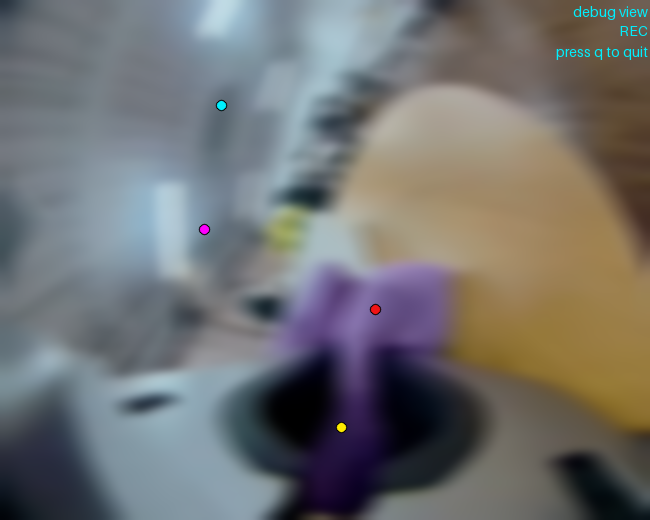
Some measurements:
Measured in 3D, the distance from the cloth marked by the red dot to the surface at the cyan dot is 4.49 metres.
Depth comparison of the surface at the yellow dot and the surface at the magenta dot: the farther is the surface at the magenta dot.
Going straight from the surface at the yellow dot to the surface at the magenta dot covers 4.58 metres.
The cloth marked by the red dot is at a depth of 0.08 metres.
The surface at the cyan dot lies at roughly 2.86 metres from the camera.
